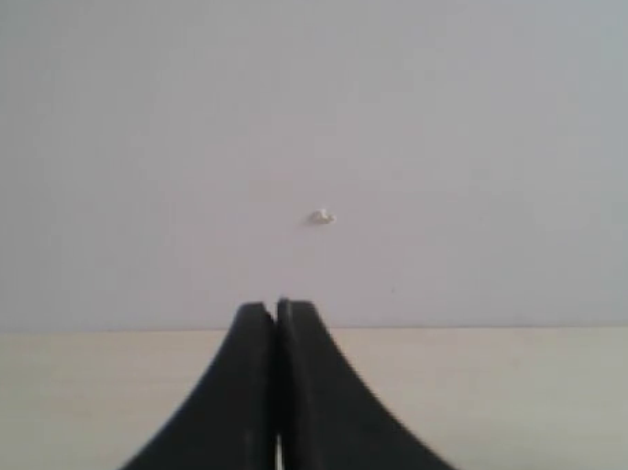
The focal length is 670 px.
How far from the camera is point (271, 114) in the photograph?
0.674m

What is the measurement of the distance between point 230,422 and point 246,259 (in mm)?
647

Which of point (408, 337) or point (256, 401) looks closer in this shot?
point (256, 401)

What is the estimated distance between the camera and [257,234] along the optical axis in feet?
2.351

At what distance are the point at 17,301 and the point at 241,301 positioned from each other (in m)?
0.234

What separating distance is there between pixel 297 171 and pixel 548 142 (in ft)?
0.879

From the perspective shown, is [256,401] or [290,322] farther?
[290,322]

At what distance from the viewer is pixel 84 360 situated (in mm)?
665

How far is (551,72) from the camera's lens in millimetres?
704

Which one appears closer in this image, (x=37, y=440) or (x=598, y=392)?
(x=37, y=440)

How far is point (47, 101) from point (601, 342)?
638 millimetres

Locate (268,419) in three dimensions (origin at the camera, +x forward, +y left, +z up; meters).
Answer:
(0.090, 0.006, -0.024)

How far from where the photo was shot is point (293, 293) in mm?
747

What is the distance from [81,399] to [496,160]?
0.473 metres

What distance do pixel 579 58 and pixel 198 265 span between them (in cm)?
44.8

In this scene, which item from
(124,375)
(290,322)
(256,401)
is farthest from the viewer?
(124,375)

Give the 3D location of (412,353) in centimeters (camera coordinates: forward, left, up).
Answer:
(72.2, -10.1, -12.1)

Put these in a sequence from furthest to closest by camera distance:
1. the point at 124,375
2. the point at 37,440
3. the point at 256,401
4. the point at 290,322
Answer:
the point at 124,375
the point at 37,440
the point at 290,322
the point at 256,401

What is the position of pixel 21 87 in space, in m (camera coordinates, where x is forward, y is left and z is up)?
(0.627, 0.282, 0.142)

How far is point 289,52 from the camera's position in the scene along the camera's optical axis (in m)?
0.655

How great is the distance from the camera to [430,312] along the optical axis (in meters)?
0.779

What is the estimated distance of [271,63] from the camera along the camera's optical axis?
2.152ft

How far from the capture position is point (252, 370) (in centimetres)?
9.3
